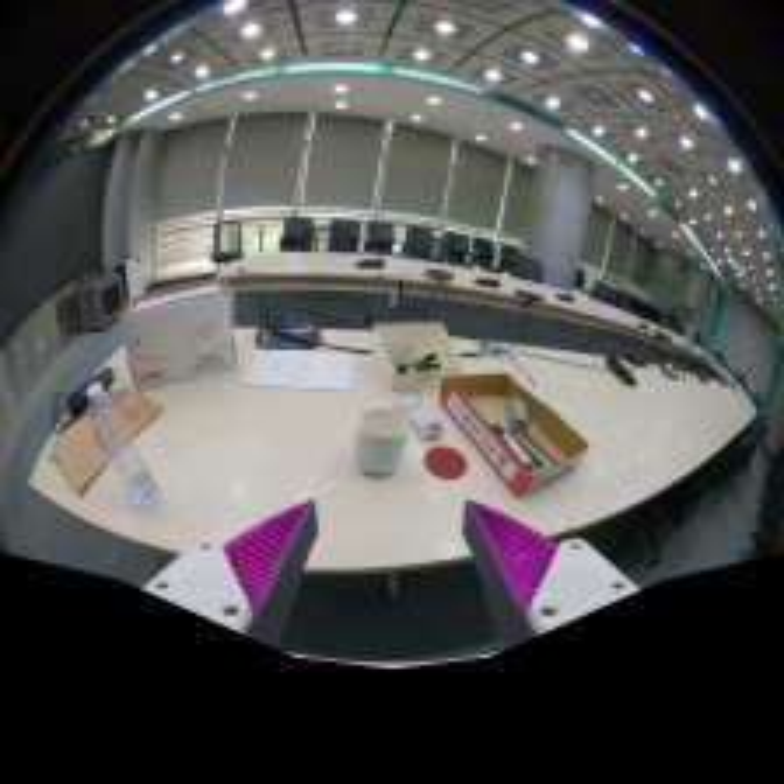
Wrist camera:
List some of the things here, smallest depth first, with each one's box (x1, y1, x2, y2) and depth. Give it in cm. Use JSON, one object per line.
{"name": "white mug", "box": [354, 406, 406, 476], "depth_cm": 50.4}
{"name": "red round coaster", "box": [424, 448, 469, 480], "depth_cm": 60.1}
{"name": "white cardboard box", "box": [122, 280, 238, 392], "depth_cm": 60.6}
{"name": "white remote control", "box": [396, 396, 444, 441], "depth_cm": 68.8}
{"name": "white paper sheet", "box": [245, 350, 354, 388], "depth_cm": 82.8}
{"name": "beige storage box", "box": [371, 322, 462, 392], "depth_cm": 84.0}
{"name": "black office chair", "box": [592, 280, 616, 304], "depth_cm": 341.0}
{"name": "black office chair", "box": [508, 252, 542, 284], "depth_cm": 347.1}
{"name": "black office chair", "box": [210, 220, 245, 270], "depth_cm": 411.0}
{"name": "black office chair", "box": [280, 217, 315, 252], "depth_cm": 434.3}
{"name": "black office chair", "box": [329, 217, 360, 252], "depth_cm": 437.6}
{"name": "black office chair", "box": [402, 228, 434, 259], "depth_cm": 491.7}
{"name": "black office chair", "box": [364, 220, 396, 256], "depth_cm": 493.5}
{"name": "black office chair", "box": [441, 231, 469, 266], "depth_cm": 541.1}
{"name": "black office chair", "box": [472, 238, 497, 270], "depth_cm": 577.1}

